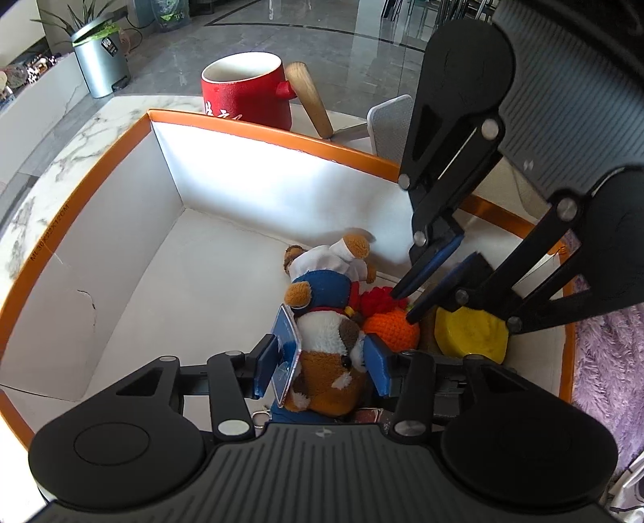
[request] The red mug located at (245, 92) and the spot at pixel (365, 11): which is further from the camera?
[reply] The spot at pixel (365, 11)
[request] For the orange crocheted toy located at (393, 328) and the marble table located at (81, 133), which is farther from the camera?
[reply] The marble table
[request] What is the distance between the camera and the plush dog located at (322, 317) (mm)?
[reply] 153 mm
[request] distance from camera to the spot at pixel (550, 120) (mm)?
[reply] 68 mm
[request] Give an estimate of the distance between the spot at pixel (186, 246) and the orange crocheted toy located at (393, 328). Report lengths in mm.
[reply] 163 mm
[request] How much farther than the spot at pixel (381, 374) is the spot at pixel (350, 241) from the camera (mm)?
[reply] 95 mm
